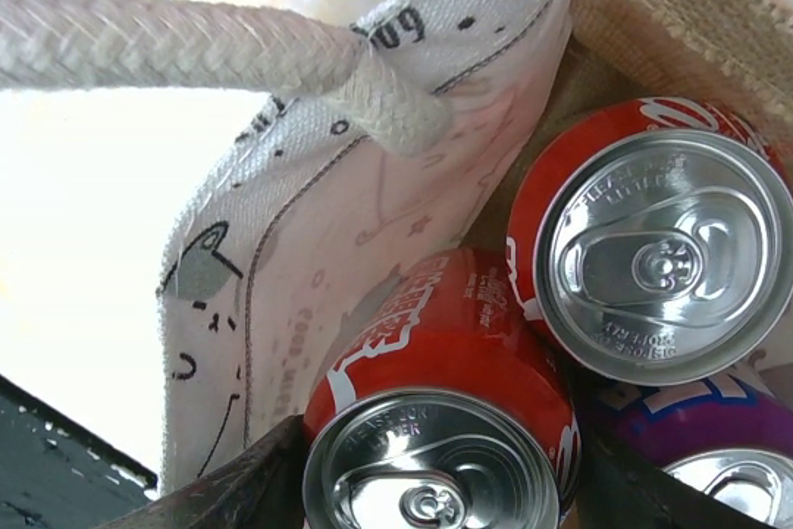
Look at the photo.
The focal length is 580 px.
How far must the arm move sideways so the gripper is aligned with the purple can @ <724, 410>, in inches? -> Right by 2.5 in
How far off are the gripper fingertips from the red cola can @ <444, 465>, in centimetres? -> Approximately 3.4 cm
